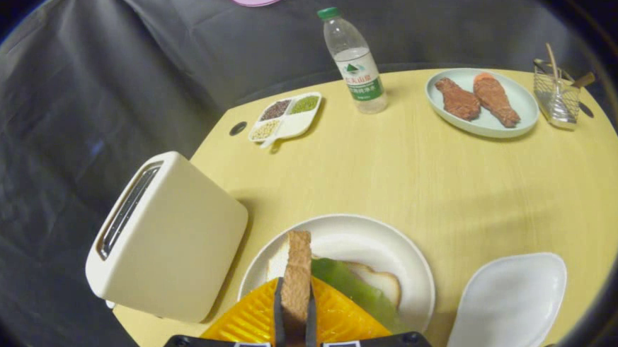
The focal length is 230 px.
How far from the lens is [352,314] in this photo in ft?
0.290

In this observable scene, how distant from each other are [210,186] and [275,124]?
0.256 metres

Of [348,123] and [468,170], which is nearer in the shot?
[468,170]

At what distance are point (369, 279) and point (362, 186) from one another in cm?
14.5

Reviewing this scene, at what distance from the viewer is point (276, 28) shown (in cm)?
51.4

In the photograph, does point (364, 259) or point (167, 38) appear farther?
point (167, 38)

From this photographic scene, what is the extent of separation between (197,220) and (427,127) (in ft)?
1.178

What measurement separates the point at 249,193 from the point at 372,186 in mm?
203

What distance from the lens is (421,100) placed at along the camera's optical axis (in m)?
0.378

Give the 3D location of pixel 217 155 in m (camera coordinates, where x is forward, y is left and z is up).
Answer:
(0.533, 0.221, 0.055)

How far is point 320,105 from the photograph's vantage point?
0.491 meters

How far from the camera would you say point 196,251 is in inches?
9.32

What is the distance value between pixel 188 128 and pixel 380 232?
0.767m

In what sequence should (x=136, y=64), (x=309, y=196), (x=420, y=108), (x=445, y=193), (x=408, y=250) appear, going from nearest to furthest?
(x=408, y=250), (x=445, y=193), (x=309, y=196), (x=420, y=108), (x=136, y=64)

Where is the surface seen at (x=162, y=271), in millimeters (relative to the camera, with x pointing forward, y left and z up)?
(194, 160, -119)

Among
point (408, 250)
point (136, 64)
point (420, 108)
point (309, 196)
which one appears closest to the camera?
point (408, 250)

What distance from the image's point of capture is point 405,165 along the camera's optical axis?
296 millimetres

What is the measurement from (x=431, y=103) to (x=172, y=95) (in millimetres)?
776

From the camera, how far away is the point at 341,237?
249mm

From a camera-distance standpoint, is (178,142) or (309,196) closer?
(309,196)

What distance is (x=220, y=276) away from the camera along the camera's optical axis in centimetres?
26.1

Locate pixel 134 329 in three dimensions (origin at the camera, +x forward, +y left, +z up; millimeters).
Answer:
(247, 347, -346)

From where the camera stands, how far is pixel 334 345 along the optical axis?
6.0cm
